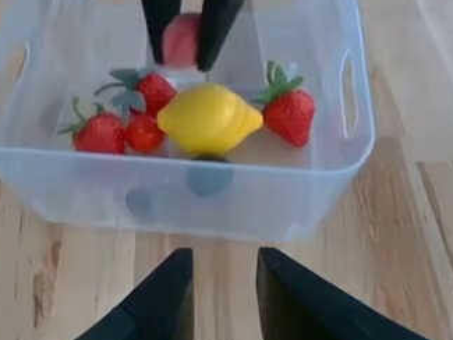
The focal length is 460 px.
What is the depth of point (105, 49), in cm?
35.8
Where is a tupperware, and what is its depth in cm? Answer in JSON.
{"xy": [70, 36], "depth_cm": 34.0}
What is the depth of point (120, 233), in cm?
27.0
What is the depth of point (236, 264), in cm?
25.7
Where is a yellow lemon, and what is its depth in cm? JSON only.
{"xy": [209, 119], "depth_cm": 26.7}
